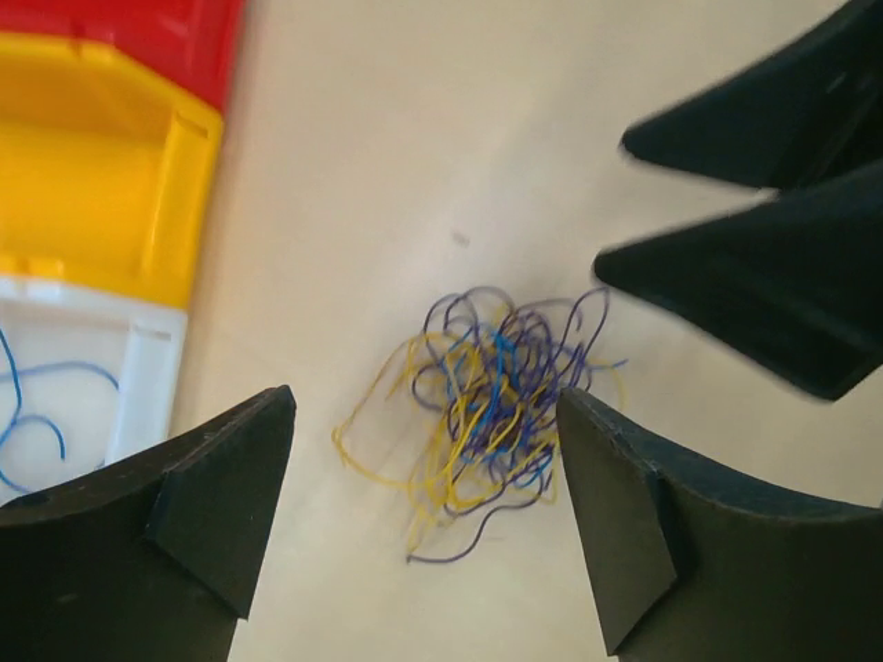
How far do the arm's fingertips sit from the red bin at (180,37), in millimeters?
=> 290 mm.
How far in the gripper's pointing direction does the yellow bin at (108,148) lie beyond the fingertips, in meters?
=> That'd be 0.224 m.
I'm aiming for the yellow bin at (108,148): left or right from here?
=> That's left.
